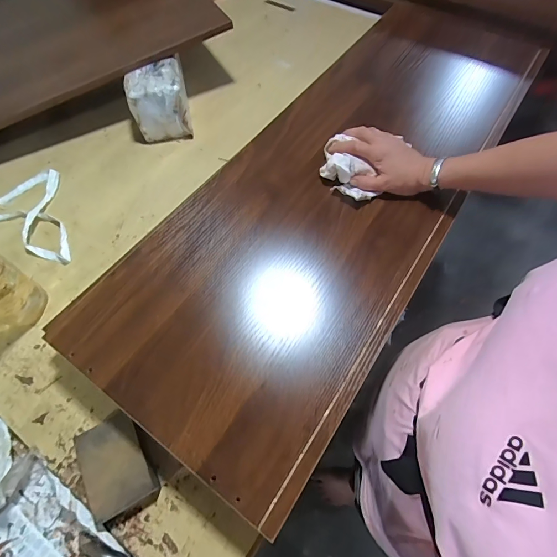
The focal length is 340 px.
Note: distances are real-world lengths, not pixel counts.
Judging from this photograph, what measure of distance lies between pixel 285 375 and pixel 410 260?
0.235 metres

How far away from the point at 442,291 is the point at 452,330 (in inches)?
42.66

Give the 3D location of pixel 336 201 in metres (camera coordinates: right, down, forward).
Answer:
(0.090, -0.120, 0.528)

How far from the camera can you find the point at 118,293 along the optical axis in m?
0.458

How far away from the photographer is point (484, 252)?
1.463 m

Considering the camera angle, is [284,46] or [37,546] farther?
[284,46]

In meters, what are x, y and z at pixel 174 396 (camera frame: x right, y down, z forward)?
(-0.118, 0.134, 0.396)

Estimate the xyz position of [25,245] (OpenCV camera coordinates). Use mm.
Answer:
(-422, -55, 578)

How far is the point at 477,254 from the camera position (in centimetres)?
147.6

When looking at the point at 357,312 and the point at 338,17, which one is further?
the point at 338,17

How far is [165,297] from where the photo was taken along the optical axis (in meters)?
0.456

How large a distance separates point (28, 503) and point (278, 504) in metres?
0.318

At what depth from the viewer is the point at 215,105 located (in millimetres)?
741

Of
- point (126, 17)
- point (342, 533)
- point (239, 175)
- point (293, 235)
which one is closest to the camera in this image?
point (293, 235)

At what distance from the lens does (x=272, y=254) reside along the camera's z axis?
482 millimetres

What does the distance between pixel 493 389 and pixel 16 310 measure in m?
0.563

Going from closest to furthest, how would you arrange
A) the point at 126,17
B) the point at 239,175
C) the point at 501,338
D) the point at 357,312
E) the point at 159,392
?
the point at 501,338
the point at 159,392
the point at 357,312
the point at 239,175
the point at 126,17

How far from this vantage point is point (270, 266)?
476 mm

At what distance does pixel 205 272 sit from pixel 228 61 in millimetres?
627

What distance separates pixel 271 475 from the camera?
0.358 m

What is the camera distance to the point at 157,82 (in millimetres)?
630

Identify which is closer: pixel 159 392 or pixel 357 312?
pixel 159 392

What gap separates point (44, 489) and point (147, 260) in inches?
12.09
